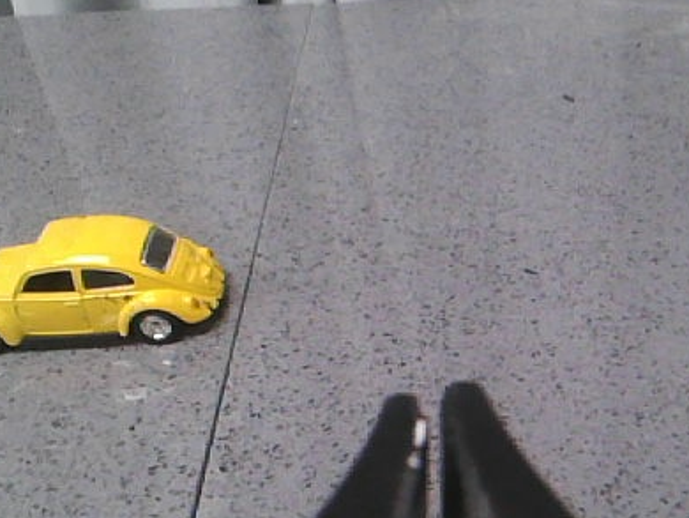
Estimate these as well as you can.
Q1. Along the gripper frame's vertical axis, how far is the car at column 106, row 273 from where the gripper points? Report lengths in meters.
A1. 0.067m down

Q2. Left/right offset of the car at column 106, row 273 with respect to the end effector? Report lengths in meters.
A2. 0.127m to the left

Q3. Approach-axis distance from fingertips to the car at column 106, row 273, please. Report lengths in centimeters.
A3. 20.7cm

